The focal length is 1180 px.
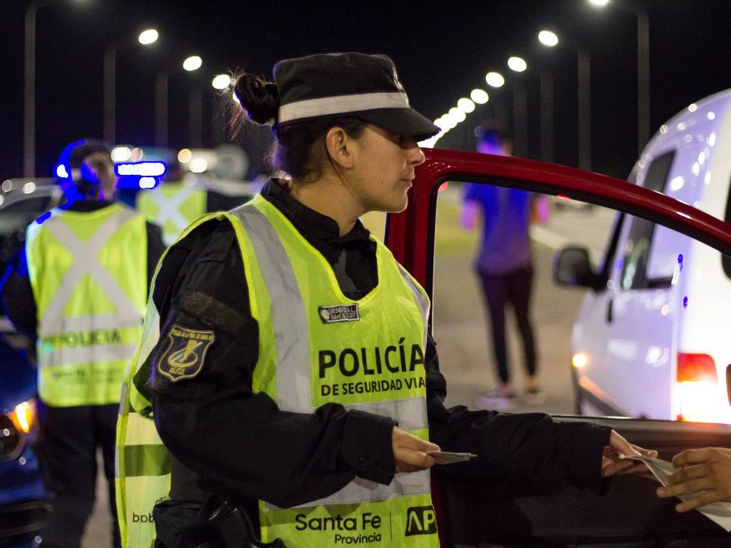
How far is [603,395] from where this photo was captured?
4.92m

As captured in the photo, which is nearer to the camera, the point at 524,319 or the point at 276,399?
the point at 276,399

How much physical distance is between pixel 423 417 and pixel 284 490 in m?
0.40

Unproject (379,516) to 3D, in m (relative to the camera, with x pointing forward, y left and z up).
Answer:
(2.25, -0.03, -0.46)

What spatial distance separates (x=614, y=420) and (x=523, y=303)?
19.2 ft

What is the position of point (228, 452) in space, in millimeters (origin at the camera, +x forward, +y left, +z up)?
(1987, 231, -302)

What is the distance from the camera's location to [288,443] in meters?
1.98

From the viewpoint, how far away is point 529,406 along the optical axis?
28.0 feet

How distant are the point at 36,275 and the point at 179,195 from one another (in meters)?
5.34

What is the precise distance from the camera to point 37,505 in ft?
14.9

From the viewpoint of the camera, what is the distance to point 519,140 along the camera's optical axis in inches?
2386

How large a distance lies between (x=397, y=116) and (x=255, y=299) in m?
0.48

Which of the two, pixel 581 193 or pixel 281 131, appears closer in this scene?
pixel 281 131

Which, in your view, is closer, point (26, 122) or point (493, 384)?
point (493, 384)

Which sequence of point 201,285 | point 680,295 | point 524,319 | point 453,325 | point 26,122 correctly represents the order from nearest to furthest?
point 201,285 → point 680,295 → point 524,319 → point 453,325 → point 26,122

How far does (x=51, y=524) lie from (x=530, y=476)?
287cm

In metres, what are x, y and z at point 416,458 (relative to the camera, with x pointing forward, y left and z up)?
(2.00, -0.09, -0.31)

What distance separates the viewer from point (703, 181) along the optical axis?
4.28m

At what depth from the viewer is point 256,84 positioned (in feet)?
7.71

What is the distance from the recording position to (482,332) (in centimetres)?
1390

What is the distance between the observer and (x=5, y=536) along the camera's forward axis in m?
4.35

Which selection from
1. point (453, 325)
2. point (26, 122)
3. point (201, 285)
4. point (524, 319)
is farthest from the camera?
point (26, 122)

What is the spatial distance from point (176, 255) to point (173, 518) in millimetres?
499
